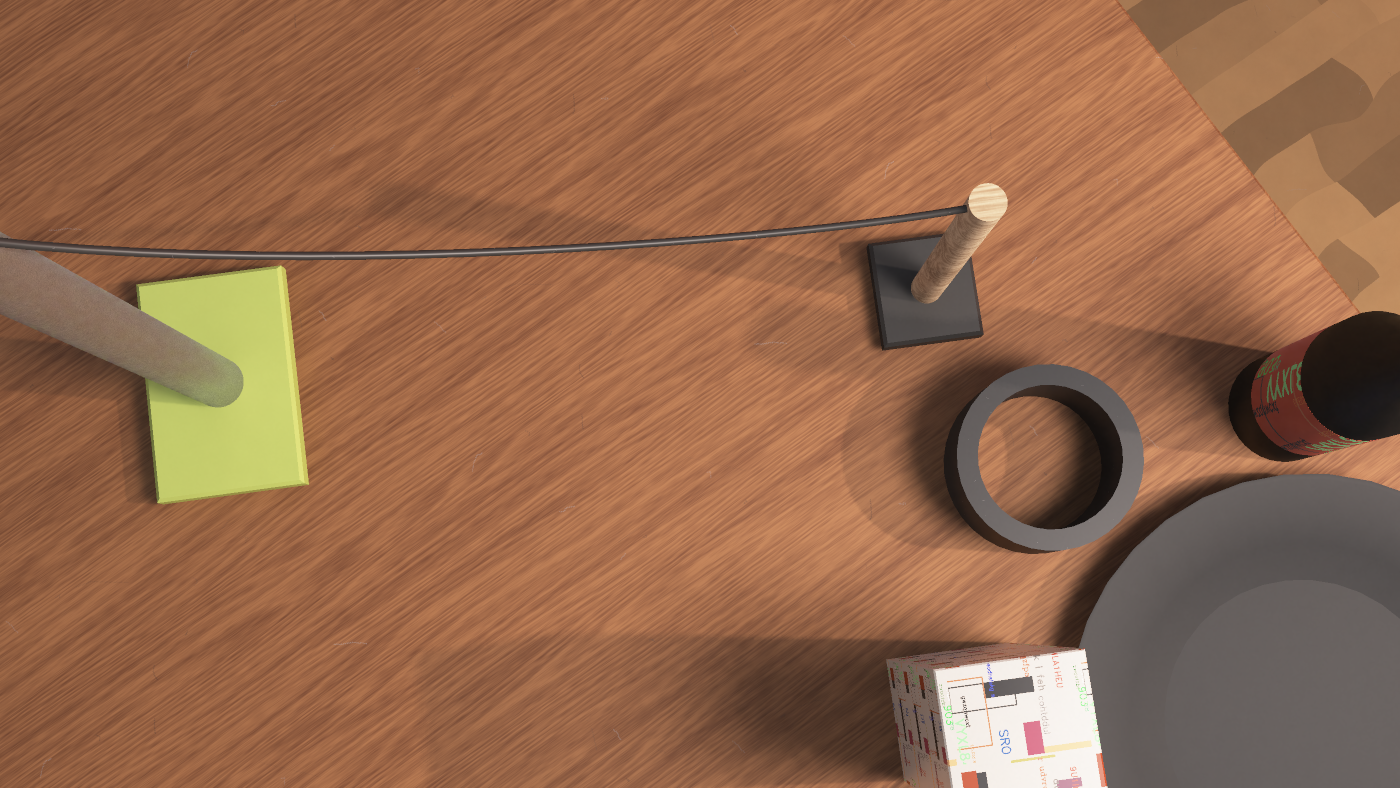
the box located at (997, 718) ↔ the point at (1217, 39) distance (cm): 138.7
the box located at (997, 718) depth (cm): 75.8
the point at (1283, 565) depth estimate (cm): 94.3
